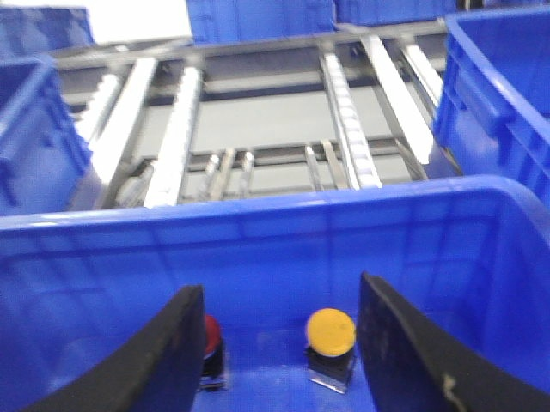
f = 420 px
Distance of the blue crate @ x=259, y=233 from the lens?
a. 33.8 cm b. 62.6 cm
a
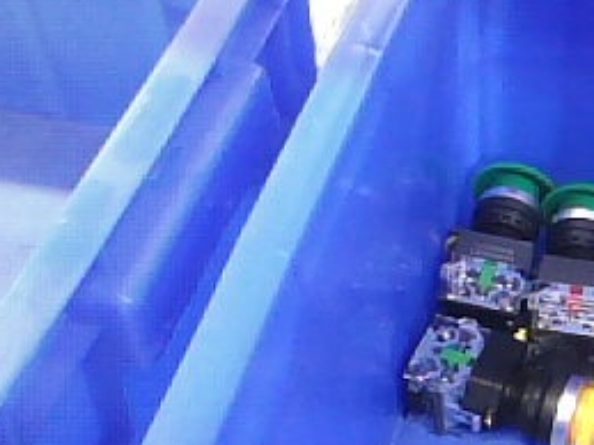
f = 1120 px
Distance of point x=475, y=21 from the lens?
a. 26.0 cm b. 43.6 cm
b
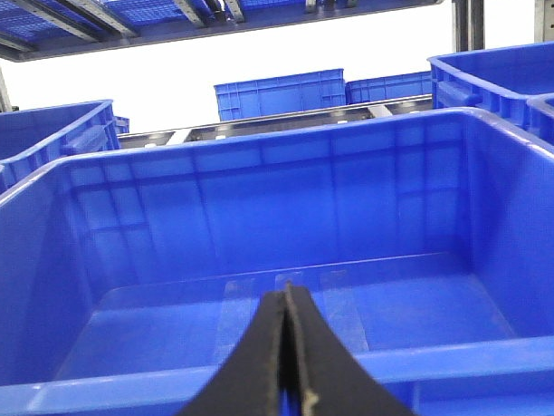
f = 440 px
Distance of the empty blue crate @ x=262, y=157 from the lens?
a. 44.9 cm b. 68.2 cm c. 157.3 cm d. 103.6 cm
a
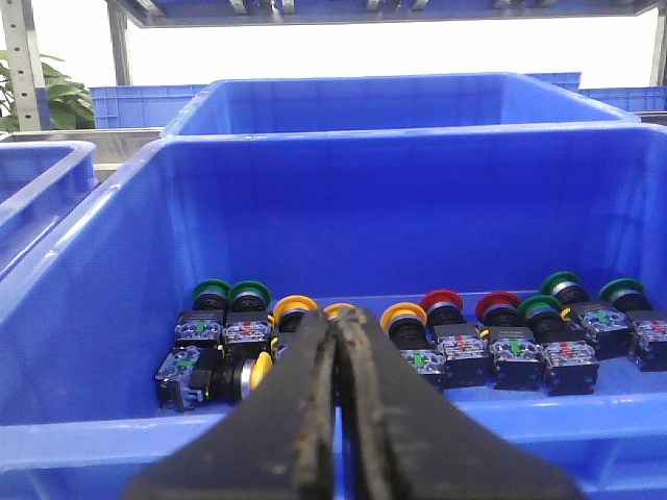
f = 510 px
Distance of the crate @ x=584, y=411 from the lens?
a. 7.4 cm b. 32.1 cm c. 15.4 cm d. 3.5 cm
c
